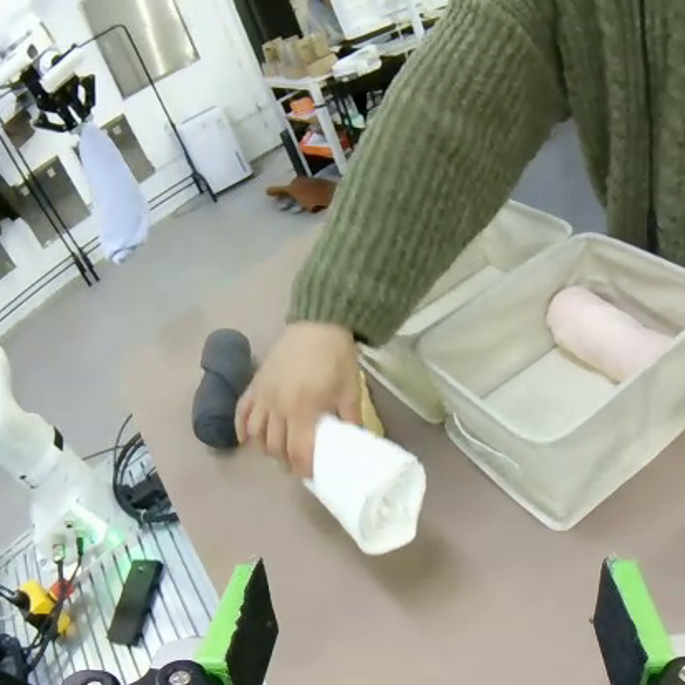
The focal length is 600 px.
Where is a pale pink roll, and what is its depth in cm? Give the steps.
Pixel: (592, 330)
Opposite edges: (587, 363), (618, 308)
Size in pixels = √((618 − 587)² + (363 − 308)²) = 63 px
Real size ≈ 7.7 cm
Distance from the camera = focal length × real size ÷ size in pixels = 600 × 7.7 ÷ 63 = 73.3 cm
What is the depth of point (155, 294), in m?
3.237
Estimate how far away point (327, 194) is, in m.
3.383
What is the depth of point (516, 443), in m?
0.543
